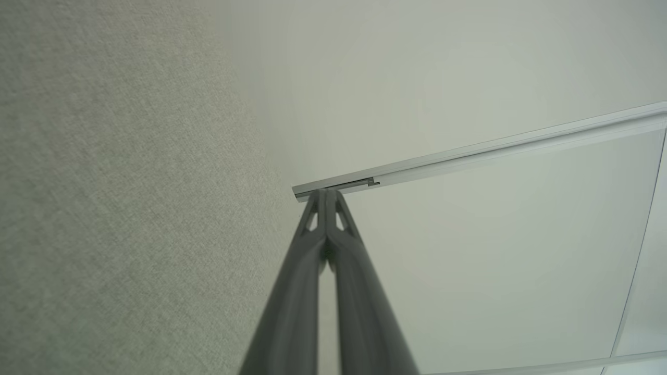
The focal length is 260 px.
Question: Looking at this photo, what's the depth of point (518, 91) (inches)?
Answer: Approx. 21.6 in

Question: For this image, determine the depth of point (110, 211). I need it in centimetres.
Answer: Approx. 14.7 cm

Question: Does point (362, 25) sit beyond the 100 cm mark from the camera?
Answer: Nope

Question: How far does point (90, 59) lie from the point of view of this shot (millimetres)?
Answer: Approx. 154 mm

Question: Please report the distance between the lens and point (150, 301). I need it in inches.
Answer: Approx. 6.2 in

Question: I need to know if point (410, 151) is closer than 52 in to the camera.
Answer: Yep

